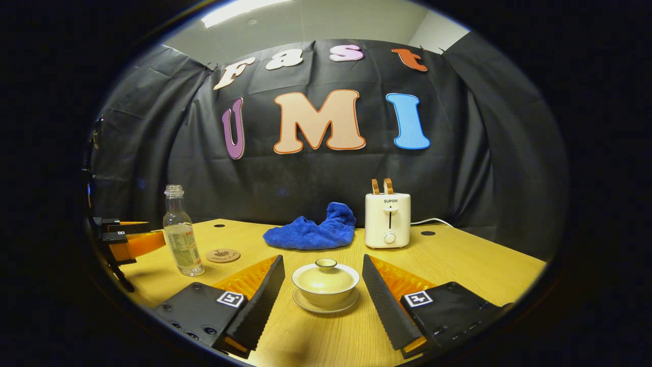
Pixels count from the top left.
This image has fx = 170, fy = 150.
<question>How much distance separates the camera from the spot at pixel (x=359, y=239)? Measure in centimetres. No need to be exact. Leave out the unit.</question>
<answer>53</answer>
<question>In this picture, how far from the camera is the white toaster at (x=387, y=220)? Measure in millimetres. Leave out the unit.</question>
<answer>414</answer>
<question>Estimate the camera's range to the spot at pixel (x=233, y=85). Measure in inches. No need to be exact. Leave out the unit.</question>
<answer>27</answer>
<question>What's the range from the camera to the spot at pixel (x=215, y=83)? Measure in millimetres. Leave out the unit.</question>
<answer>663</answer>
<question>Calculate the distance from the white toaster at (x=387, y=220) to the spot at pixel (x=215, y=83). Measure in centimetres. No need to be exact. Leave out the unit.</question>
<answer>126</answer>
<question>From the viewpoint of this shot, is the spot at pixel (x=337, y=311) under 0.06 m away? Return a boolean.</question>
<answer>false</answer>
